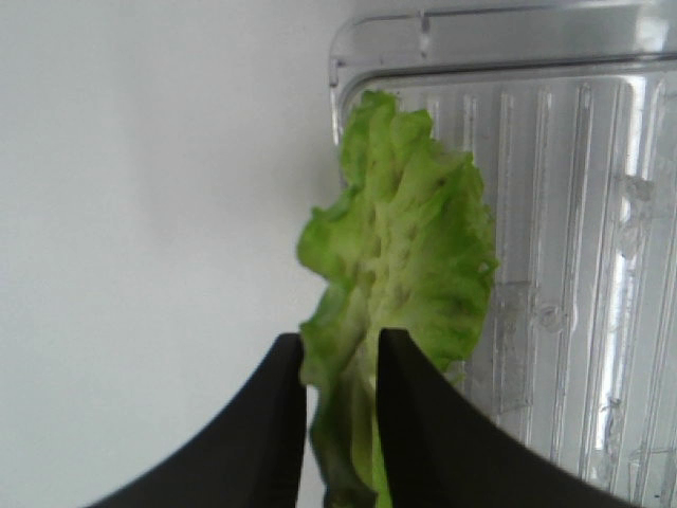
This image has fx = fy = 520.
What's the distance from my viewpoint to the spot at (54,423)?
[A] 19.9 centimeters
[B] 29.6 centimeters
A
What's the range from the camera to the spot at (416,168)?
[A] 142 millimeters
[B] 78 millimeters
A
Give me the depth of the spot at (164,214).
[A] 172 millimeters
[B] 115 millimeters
A
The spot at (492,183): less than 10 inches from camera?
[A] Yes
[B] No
A
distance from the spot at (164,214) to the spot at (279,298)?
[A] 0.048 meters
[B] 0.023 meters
A
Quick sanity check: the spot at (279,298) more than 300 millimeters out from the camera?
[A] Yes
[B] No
B
